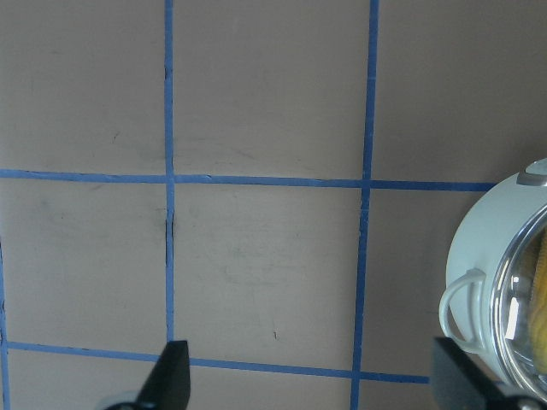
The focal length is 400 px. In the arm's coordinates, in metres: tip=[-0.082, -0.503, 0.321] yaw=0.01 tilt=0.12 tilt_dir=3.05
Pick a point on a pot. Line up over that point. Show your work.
Pot: at (494, 296)
Going straight down, the gripper lands at: (318, 228)
Error right in the picture ≈ 0.151 m
Error up in the picture ≈ -0.038 m
Picture right, in the arm's axes = (cos(yaw), sin(yaw)) = (cos(0.01), sin(0.01)) = (1.000, 0.010)
Picture up, in the arm's axes = (-sin(yaw), cos(yaw)) = (-0.010, 1.000)
Move = error right × picture right + error up × picture up = 0.151 × (1.000, 0.010) + (-0.038) × (-0.010, 1.000) = (0.151, -0.036) m
New position = tip + move = (-0.082, -0.503) + (0.151, -0.036) = (0.069, -0.539) m
Distance to move = √(0.151² + (-0.036)²) = 0.155 m
Lined up already (within 0.02 m)? 0.155 ≥ 0.02, so no
